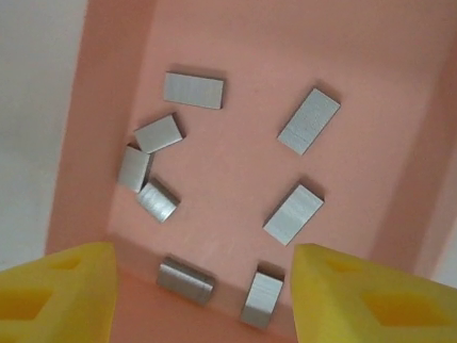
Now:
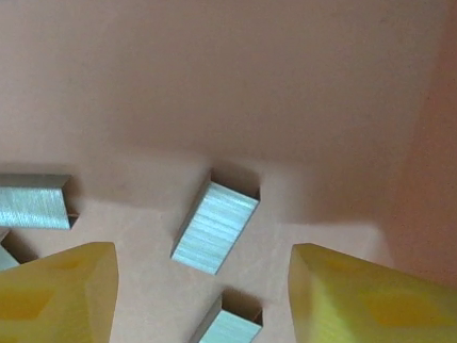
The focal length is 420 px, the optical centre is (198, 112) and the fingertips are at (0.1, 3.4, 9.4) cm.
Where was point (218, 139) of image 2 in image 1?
[323, 64]
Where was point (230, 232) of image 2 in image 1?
[318, 124]
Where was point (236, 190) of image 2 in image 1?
[328, 95]
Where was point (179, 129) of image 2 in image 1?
[300, 56]
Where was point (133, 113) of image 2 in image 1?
[275, 44]
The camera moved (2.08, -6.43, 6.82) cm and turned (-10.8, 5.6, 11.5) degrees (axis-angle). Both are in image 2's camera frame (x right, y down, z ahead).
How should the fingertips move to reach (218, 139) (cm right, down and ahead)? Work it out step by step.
Same point in image 1: (323, 64)
Lens distortion: small
Corrected for the turn = (323, 64) rotated by (10.8, -5.6, -11.5) degrees = (264, -37)
Shift in y = -37 - 139 = -176 px
Pixels from centre = -37 - 112 = -149 px
Depth = (focal length × move down - pixels from centre × move ahead) / shift = (420 × (-6.43) - (-149) × 6.82) / (-176) = (-2700.6 - (-1016.18)) / (-176) = -1684.42 / (-176) = 9.6 cm
Right of the camera = (x - centre x) × depth / focal length = (218 - 198) × 9.6 / 420 = 0.5 cm
Down from the camera = (y - centre y) × depth / focal length = (139 - 112) × 9.6 / 420 = 0.6 cm
Offset = (right, down, depth) - fingertips = (0.5, 0.6, 9.6) - (0.1, 3.4, 9.4) = (0.4, -2.8, 0.2) cm
Between the fingers? no
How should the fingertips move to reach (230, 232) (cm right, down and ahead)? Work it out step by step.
Same point in image 1: (318, 124)
Lens distortion: small
Corrected for the turn = (318, 124) rotated by (10.8, -5.6, -11.5) degrees = (269, 25)
Shift in y = 25 - 232 = -207 px
Pixels from centre = 25 - 112 = -87 px
Depth = (focal length × move down - pixels from centre × move ahead) / shift = (420 × (-6.43) - (-87) × 6.82) / (-207) = (-2700.6 - (-593.34)) / (-207) = -2107.26 / (-207) = 10.2 cm
Right of the camera = (x - centre x) × depth / focal length = (230 - 198) × 10.2 / 420 = 0.8 cm
Down from the camera = (y - centre y) × depth / focal length = (232 - 112) × 10.2 / 420 = 2.9 cm
Offset = (right, down, depth) - fingertips = (0.8, 2.9, 10.2) - (0.1, 3.4, 9.4) = (0.7, -0.5, 0.8) cm
Between the fingers? maybe
